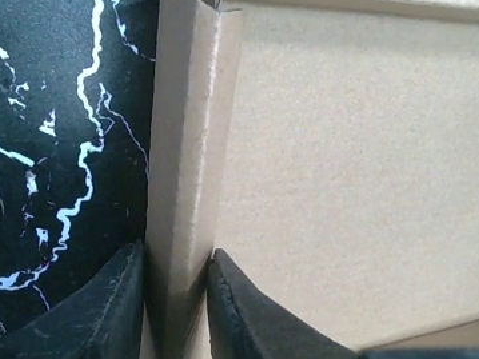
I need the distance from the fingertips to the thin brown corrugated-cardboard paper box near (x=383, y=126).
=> 7.7 cm
